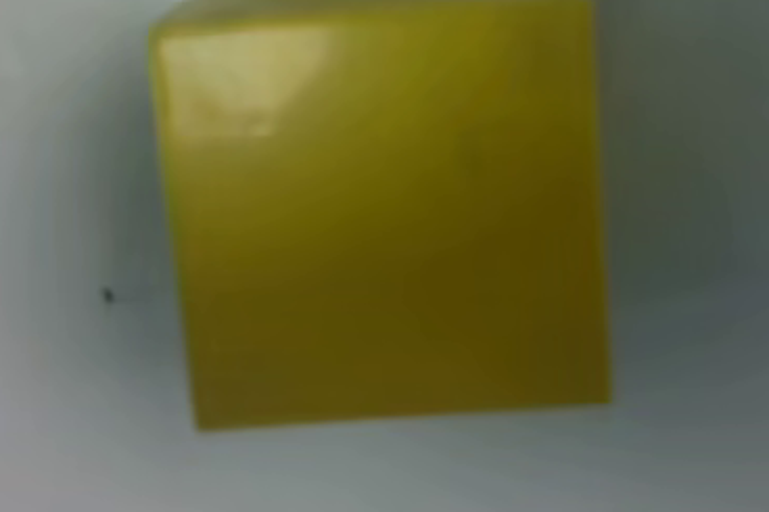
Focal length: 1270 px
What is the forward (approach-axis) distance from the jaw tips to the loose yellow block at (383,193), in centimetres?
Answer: about 0.6 cm
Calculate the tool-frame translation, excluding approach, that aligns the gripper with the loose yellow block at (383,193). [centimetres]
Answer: left by 0.3 cm; up by 2.1 cm
